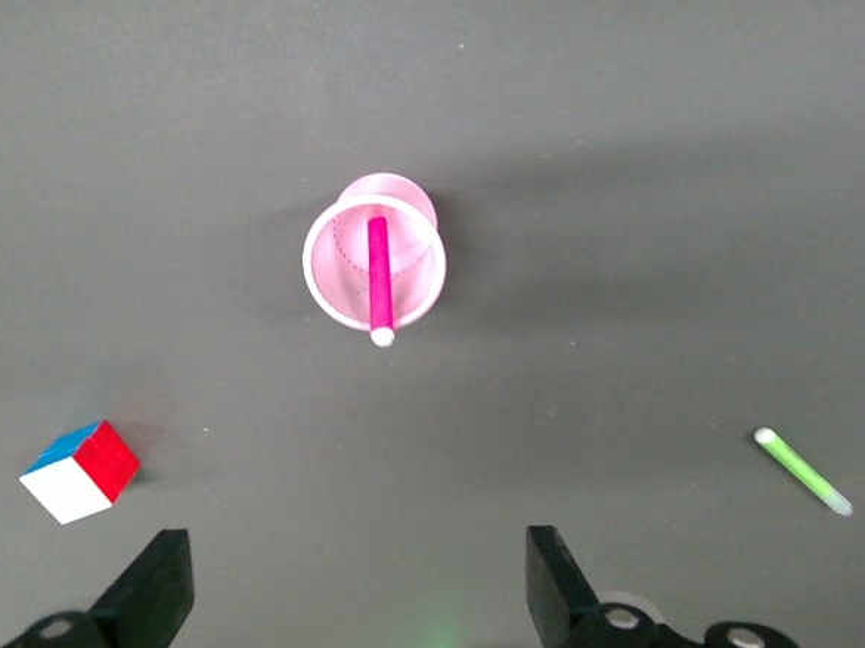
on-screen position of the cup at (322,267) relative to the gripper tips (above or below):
above
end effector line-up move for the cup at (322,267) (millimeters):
left by 41, up by 97
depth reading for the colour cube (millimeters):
501
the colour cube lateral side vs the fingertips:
left
